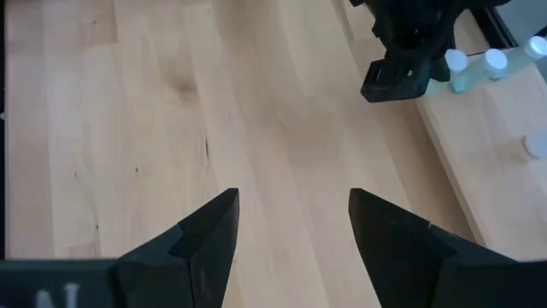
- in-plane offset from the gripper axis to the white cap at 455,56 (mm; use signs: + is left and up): (-185, 49)
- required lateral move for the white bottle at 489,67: right
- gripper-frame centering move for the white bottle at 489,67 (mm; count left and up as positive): (-233, 37)
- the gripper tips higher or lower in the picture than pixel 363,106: lower
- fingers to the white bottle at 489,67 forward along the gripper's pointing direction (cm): 23
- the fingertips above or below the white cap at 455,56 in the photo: below
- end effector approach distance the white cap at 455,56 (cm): 22
